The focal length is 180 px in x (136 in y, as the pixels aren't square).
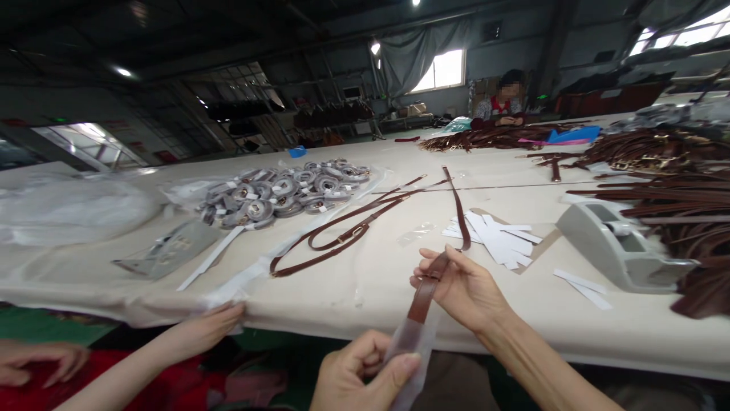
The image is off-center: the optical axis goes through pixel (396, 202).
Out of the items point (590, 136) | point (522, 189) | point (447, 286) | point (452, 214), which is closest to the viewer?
point (447, 286)

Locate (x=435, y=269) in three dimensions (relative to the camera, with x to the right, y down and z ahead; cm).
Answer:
(5.0, 11.4, 23.6)

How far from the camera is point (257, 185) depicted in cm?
71.2

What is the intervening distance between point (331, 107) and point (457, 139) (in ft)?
11.496

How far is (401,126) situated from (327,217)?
595.0 cm

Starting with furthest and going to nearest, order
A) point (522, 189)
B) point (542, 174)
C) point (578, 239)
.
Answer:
point (542, 174), point (522, 189), point (578, 239)

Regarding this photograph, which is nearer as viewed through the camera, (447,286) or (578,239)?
(447,286)

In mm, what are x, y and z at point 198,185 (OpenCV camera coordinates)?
(-882, -98, 815)

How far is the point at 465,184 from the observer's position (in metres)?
0.747

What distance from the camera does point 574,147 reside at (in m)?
0.903

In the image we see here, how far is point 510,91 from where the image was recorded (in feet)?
4.663

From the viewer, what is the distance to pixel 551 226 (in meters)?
0.467

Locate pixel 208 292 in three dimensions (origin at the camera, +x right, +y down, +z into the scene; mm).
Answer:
(-451, 287, 439)

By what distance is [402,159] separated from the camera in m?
1.175

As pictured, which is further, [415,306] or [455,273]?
[455,273]

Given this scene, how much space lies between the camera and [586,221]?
38.0cm

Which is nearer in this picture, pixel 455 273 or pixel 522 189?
pixel 455 273

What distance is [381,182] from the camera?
873mm

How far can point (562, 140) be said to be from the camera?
3.311 ft

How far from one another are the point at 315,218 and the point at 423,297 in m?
0.575

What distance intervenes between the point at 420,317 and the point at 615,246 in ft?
1.340

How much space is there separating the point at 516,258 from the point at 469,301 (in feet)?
0.786

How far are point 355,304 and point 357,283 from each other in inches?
2.01
